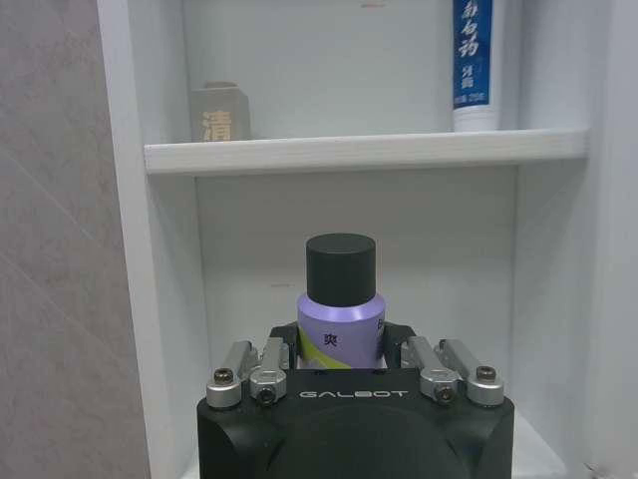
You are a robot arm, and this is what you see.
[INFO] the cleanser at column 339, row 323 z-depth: 19.1 cm
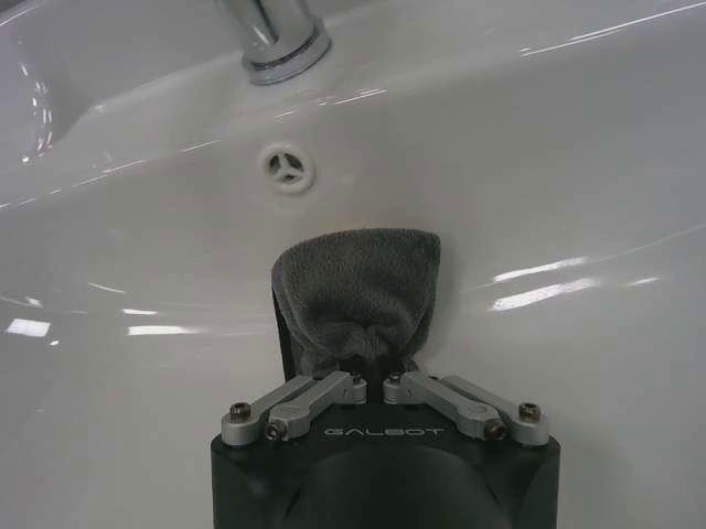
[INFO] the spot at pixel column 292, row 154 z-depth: 21.2 cm
